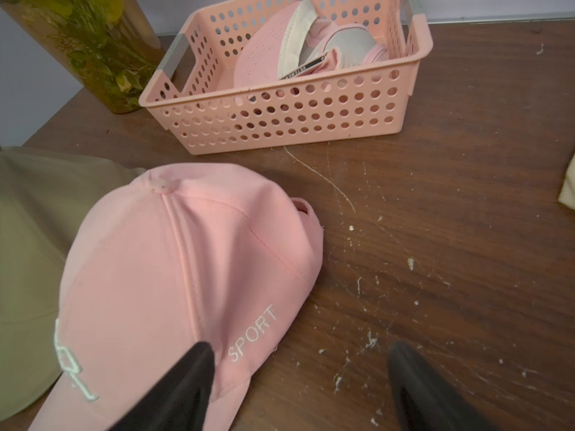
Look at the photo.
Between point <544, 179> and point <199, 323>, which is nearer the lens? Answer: Point <199, 323>
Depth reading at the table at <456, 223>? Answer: 21cm
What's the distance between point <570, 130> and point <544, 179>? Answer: 7cm
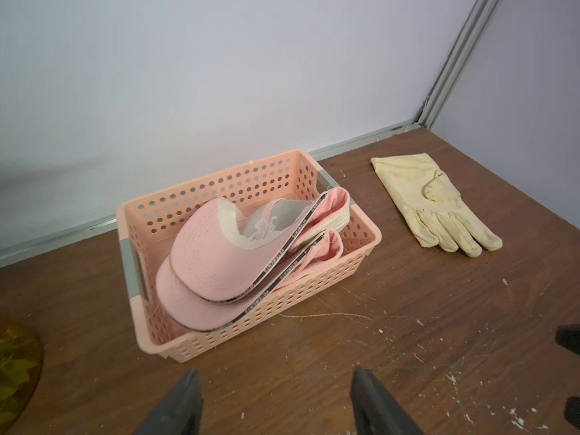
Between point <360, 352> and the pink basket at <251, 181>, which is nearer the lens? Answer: Point <360, 352>
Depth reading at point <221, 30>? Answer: 33cm
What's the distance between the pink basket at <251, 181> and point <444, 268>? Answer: 34cm
